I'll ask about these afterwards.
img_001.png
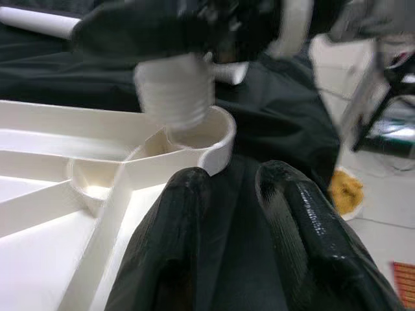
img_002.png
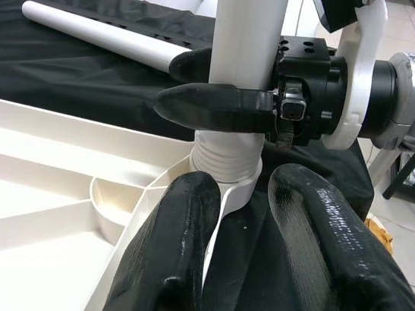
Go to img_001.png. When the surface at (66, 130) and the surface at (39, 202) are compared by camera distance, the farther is the surface at (66, 130).
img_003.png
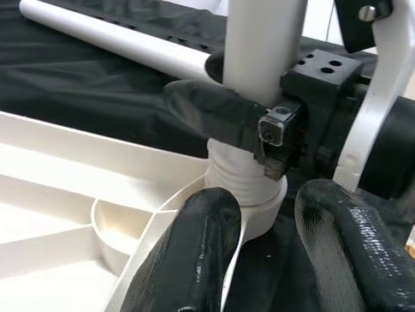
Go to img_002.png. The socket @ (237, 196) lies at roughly 20.6 centimeters from the camera.
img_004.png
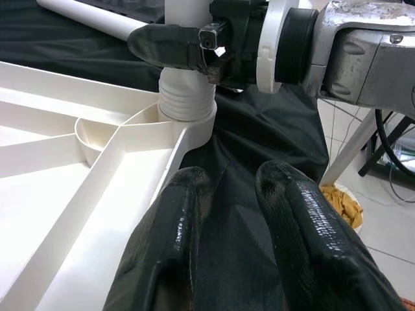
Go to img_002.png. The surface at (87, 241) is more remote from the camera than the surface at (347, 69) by 3.1 centimeters.
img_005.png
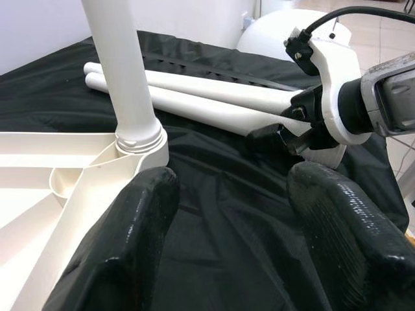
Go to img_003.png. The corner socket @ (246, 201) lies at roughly 19.0 centimeters from the camera.
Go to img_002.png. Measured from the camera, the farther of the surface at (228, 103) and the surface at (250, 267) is the surface at (250, 267).
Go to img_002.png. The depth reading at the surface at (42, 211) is 17.8 centimeters.
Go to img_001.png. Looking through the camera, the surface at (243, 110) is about 25.3 centimeters away.
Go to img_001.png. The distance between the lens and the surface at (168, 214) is 6.7 centimeters.
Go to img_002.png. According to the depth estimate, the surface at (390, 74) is 16.4 centimeters from the camera.
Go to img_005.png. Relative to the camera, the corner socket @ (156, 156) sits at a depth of 26.0 centimeters.
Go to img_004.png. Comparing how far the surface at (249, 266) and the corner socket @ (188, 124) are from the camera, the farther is the corner socket @ (188, 124).
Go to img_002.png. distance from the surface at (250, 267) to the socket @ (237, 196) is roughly 4.5 centimeters
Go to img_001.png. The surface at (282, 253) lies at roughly 7.6 centimeters from the camera.
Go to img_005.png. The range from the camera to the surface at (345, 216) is 6.5 centimeters.
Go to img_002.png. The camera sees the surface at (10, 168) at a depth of 20.9 centimeters.
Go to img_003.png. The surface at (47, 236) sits 17.9 centimeters from the camera.
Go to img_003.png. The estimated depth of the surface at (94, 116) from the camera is 28.5 centimeters.
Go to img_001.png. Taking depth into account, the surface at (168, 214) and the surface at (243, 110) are 19.9 centimeters apart.
